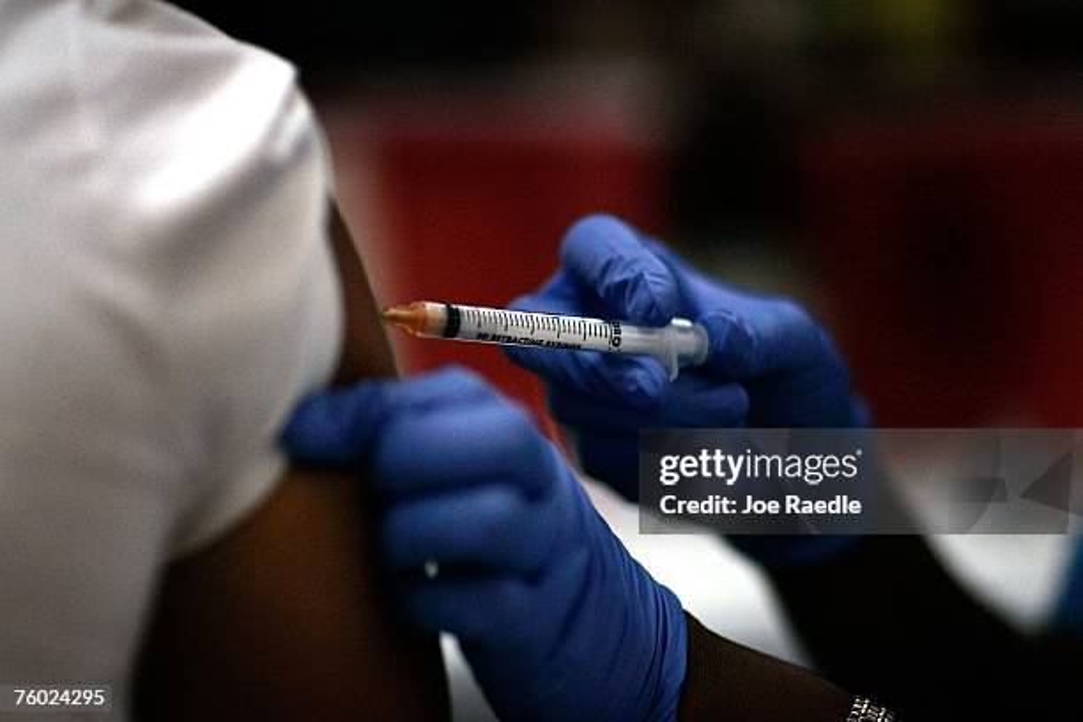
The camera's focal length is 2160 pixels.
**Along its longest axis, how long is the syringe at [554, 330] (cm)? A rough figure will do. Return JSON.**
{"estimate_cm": 9}

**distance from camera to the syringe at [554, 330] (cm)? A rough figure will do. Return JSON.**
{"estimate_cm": 61}

